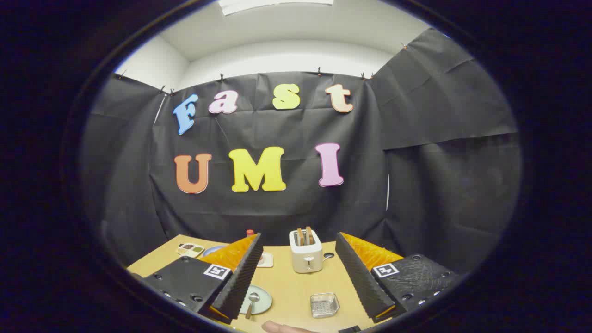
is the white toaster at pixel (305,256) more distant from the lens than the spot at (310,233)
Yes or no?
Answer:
no
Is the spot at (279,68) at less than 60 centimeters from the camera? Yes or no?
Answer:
no
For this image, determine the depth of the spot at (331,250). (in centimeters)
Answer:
About 67.7 centimeters.
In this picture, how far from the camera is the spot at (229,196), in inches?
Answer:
Roughly 34.5 inches.
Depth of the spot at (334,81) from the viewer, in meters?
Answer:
Close to 0.957 meters.
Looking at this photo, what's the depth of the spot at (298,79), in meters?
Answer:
About 0.955 meters.
